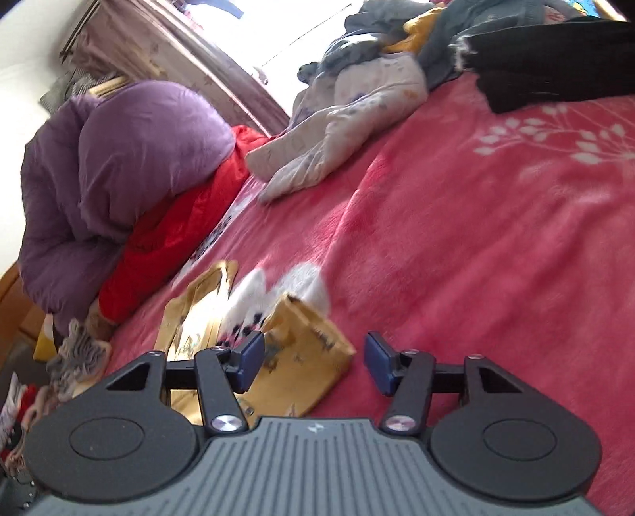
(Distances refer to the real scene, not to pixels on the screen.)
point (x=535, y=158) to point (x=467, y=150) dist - 59 mm.
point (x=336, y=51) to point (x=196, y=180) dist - 428 mm.
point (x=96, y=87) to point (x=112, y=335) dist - 1834 mm.
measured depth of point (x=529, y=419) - 49 mm.
